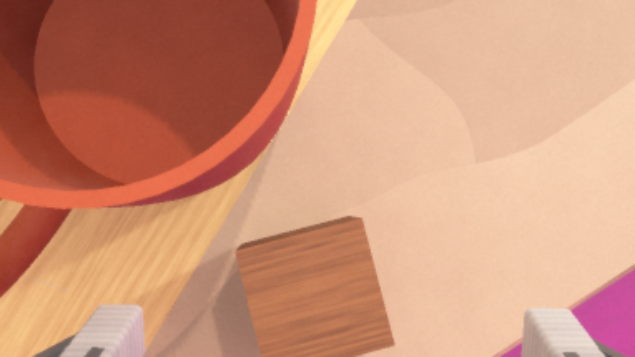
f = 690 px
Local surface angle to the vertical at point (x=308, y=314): 90 degrees
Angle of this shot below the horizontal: 86 degrees
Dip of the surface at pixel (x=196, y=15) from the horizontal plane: 0 degrees
